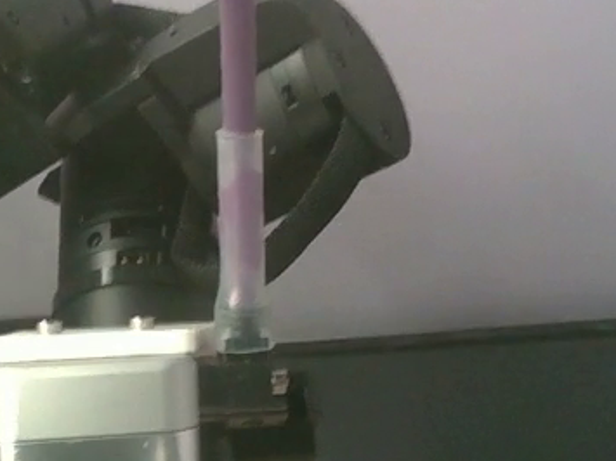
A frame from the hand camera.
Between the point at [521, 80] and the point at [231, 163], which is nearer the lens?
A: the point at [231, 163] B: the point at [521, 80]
A
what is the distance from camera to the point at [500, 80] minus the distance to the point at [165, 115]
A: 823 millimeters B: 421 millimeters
B
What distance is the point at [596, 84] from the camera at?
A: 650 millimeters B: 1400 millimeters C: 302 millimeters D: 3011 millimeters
A
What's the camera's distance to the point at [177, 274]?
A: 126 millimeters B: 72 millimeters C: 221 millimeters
C
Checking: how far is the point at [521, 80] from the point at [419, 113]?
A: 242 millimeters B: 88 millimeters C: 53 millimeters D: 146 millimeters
B
